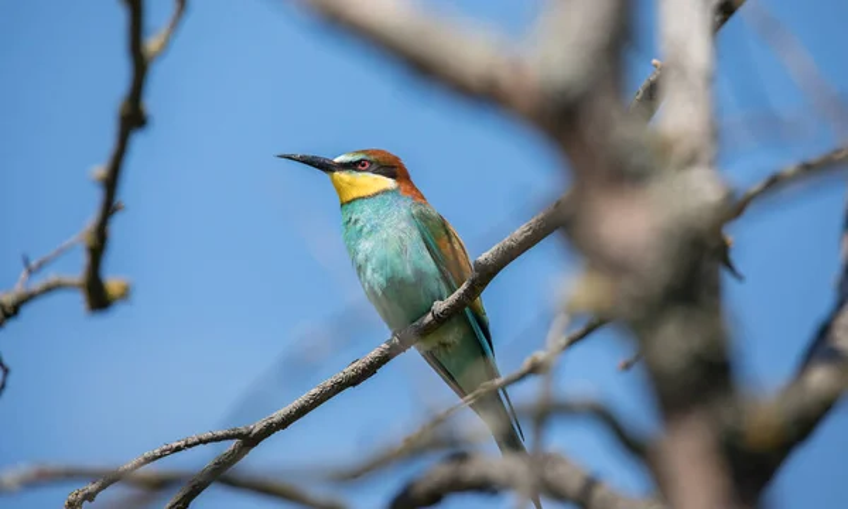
The bird perched on branch has a depth from the camera of 762 mm.
The spot at pixel x=681, y=243 is at a depth of 372 mm.
The straight-line distance between the spot at pixel x=681, y=243 and the bird perched on branch @ x=416, y=275 is 398 mm.
By my estimate, the spot at pixel x=621, y=212 is 372 mm from the camera.
The distance from the camera to the spot at pixel x=515, y=99 is 374 mm.
The range from the camera to the spot at pixel x=681, y=436 is 374 mm.
